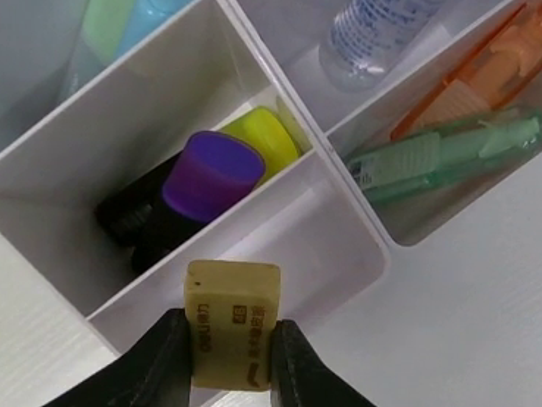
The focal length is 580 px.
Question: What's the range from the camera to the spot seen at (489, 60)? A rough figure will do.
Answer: 0.22 meters

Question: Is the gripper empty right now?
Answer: No, it's holding something.

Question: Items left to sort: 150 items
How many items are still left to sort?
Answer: 150 items

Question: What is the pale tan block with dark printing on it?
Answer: It looks like an eraser.

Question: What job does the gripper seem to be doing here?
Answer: It seems to be moving an eraser into or out of a compartment of the organizer.

